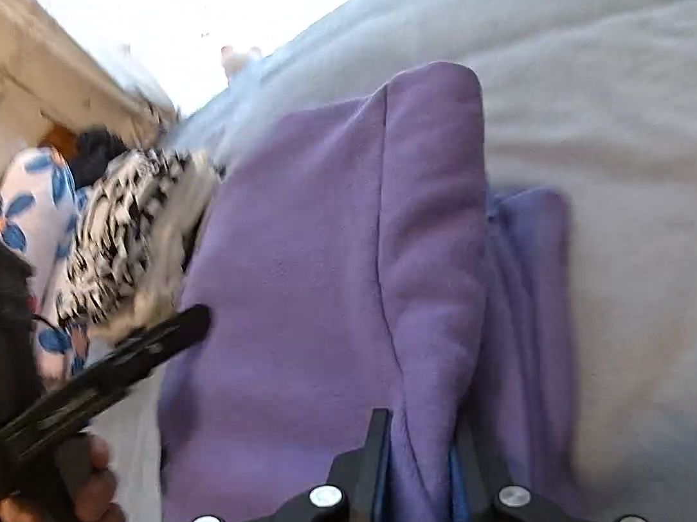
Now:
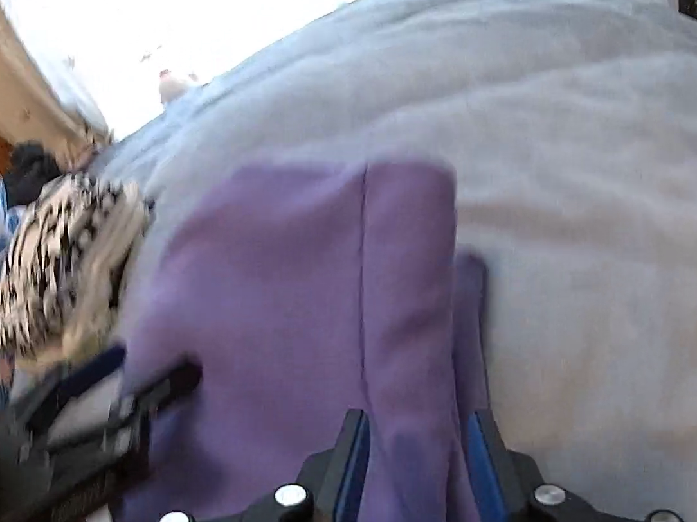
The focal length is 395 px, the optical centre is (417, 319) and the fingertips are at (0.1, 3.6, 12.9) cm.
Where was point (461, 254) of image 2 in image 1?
[540, 192]
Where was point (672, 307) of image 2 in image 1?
out of view
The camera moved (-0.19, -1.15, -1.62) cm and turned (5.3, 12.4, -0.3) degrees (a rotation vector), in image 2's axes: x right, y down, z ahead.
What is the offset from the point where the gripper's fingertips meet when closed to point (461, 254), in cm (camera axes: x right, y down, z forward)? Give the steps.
Match in image 1: (540, 192)
Lens distortion: too large to triangulate
Depth: about 25.3 cm
Right of the camera = (x - centre x) * depth / focal length = (461 - 417) * 25.3 / 395 = 2.8 cm
Down from the camera = (y - centre y) * depth / focal length = (254 - 319) * 25.3 / 395 = -4.2 cm
Offset = (right, down, depth) - fingertips = (2.8, -4.2, 25.3) - (0.1, 3.6, 12.9) = (2.7, -7.8, 12.4) cm
Would closing now pinch that exact spot? no
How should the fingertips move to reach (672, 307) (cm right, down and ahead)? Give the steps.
Match in image 1: out of view, so can't triangulate
Depth: about 19.6 cm
Right of the camera: about 14.9 cm
Down from the camera: about -0.7 cm
Offset = (right, down, depth) - fingertips = (14.9, -0.7, 19.6) - (0.1, 3.6, 12.9) = (14.8, -4.3, 6.7) cm
Would closing now pinch that exact spot? no
